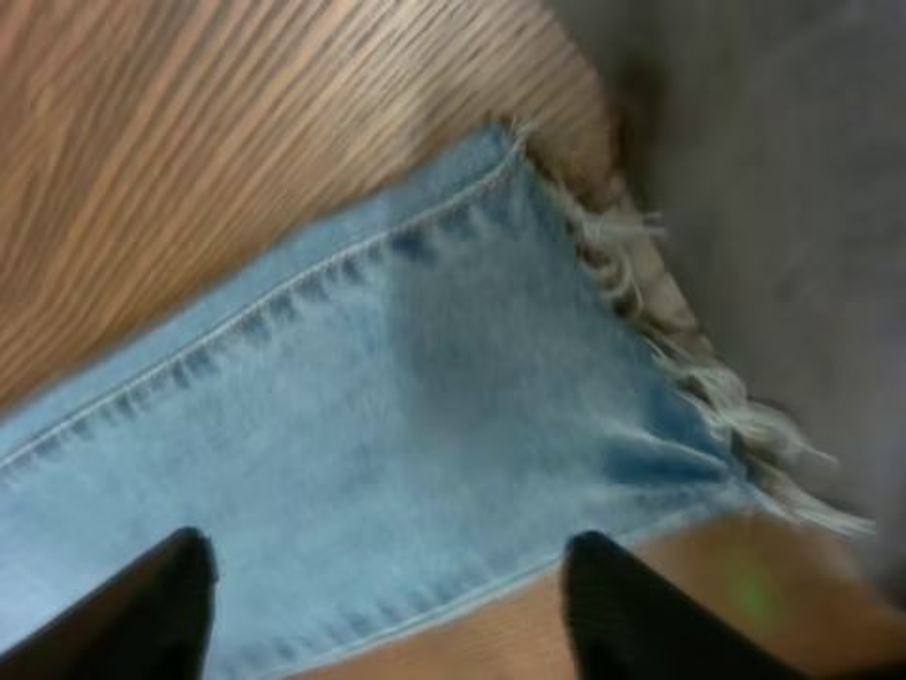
TCP to the denim along tool axis = 8.9 centimetres
lateral move to align with the denim = right 0.3 centimetres
